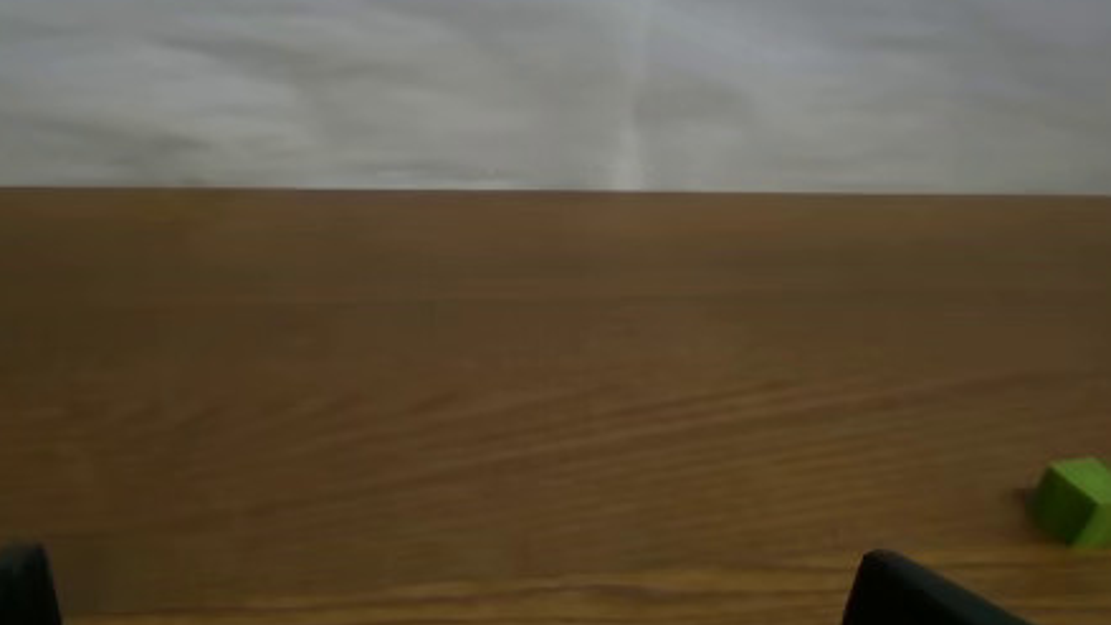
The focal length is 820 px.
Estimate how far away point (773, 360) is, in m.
0.471
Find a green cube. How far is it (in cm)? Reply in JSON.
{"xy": [1089, 502], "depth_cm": 34.8}
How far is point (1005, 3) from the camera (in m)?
0.639
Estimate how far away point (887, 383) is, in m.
0.461
